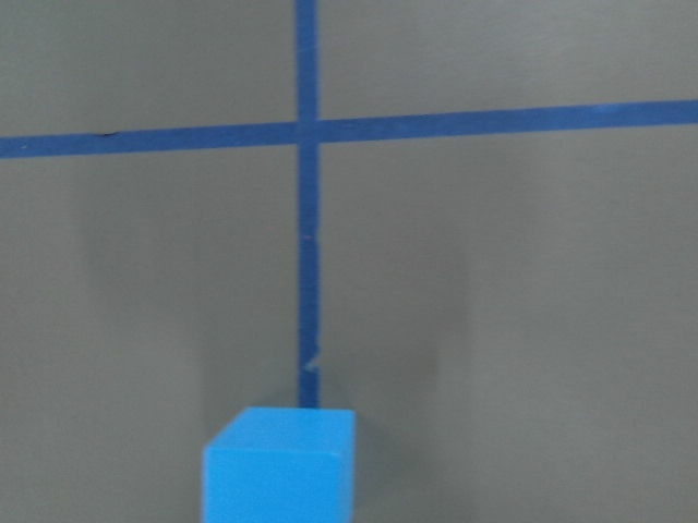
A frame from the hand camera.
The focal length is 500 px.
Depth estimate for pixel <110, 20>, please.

Looks like 24 centimetres.

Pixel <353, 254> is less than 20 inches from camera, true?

Yes.

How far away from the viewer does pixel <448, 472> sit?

Roughly 23 centimetres.

